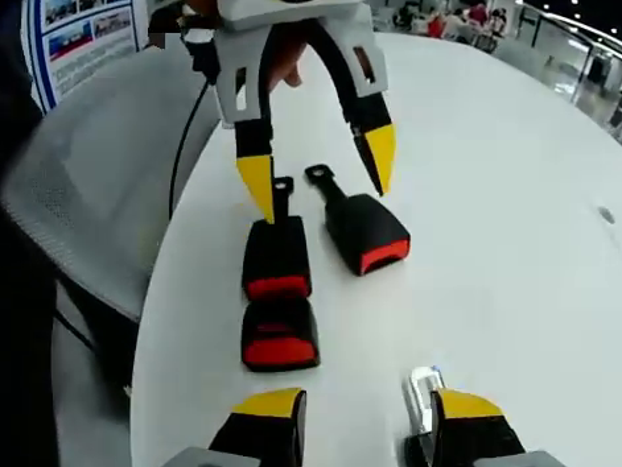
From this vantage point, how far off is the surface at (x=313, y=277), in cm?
Somewhere near 23.1 centimeters.

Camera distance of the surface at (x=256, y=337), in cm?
The camera is 16.9 centimeters from the surface at (x=256, y=337).

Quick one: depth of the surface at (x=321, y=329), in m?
Maybe 0.199 meters.

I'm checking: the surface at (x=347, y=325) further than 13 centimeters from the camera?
Yes.

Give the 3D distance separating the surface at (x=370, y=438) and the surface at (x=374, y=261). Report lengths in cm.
I get 13.5 centimeters.

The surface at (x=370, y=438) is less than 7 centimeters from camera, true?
No.

